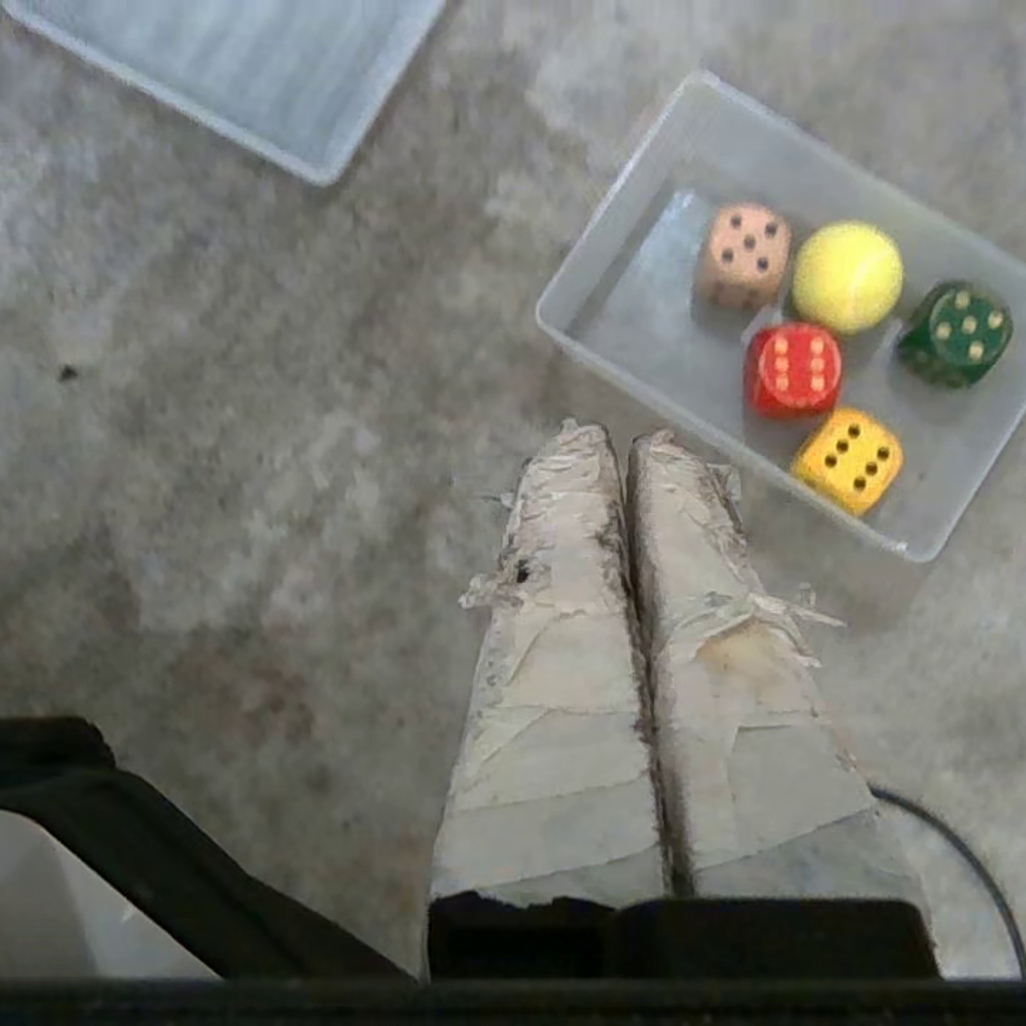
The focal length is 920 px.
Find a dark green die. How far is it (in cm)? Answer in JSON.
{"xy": [955, 334], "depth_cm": 52.3}
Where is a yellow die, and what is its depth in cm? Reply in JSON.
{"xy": [848, 458], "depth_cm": 52.2}
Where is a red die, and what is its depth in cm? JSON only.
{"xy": [795, 371], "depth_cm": 52.9}
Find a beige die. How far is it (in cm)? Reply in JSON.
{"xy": [741, 254], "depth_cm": 53.5}
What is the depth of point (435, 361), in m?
0.591
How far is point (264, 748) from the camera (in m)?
0.581
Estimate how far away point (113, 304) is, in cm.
60.5
